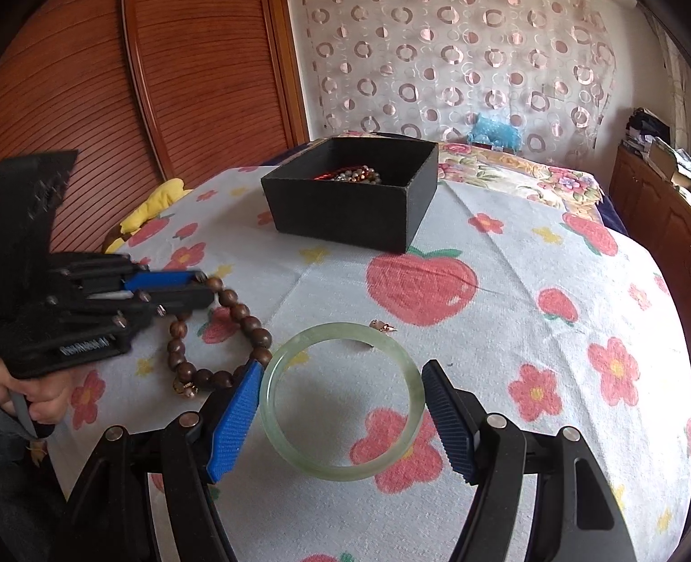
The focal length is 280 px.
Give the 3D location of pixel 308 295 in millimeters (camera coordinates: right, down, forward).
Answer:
(-26, 10, 190)

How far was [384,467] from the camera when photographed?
0.295 ft

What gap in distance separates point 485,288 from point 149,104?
99.7 centimetres

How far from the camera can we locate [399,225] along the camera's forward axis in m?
0.192

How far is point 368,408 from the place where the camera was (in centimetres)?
12.8

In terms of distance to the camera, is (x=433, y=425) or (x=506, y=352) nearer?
(x=433, y=425)

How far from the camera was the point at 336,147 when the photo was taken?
0.972 ft

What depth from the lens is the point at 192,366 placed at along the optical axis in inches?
5.66

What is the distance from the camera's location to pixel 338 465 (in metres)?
0.108

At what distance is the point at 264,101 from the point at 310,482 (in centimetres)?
135.2

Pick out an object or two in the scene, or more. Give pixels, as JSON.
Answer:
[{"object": "pale green jade bangle", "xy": [340, 401]}, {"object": "bracelet", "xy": [236, 320]}]

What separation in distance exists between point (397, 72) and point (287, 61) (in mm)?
858

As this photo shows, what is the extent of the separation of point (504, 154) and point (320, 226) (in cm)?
126.4

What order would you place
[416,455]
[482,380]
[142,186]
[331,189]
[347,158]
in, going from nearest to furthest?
[416,455] → [482,380] → [331,189] → [347,158] → [142,186]

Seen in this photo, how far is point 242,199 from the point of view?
332mm

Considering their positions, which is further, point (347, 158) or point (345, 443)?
point (347, 158)

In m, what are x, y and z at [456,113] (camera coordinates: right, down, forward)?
(0.781, -1.192, 1.589)

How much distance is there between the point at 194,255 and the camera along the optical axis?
0.830 feet
